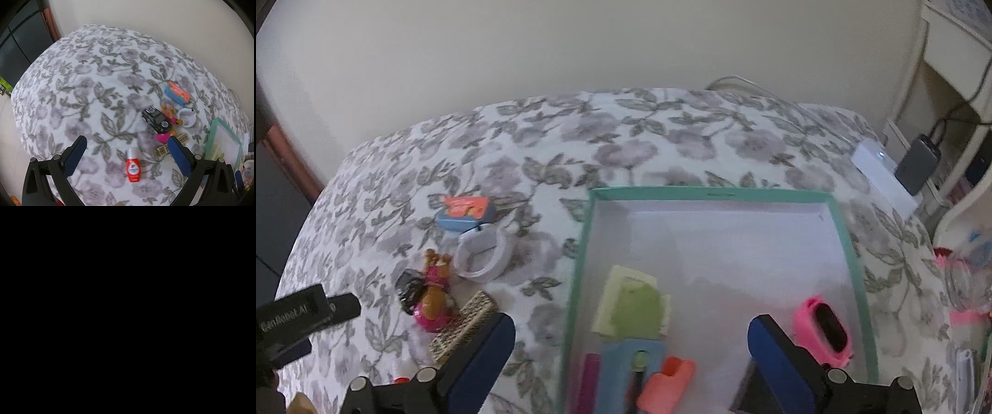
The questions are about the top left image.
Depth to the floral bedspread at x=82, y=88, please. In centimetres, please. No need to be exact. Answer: Depth: 24 cm.
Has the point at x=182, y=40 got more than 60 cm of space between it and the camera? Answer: no
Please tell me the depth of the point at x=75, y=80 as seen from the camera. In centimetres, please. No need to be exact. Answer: Depth: 26 cm.
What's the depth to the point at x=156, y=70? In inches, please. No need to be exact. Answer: Approximately 11 in.
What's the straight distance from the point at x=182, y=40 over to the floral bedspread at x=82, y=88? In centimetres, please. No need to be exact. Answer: 45 cm
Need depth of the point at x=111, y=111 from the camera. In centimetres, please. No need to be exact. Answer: The camera is 22 cm from the point at x=111, y=111.
